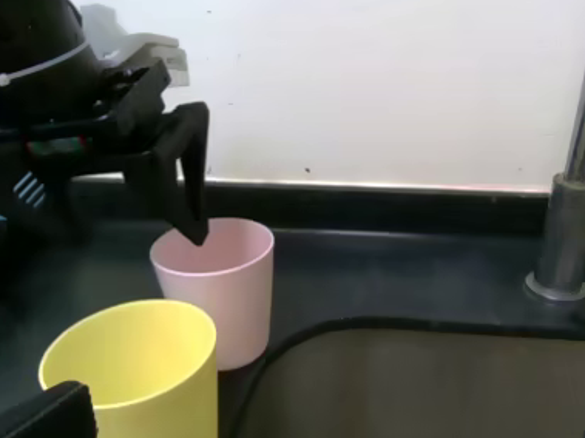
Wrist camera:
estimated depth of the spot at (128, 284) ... 44.5 centimeters.
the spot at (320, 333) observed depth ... 37.4 centimeters.
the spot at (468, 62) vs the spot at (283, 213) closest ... The spot at (468, 62).
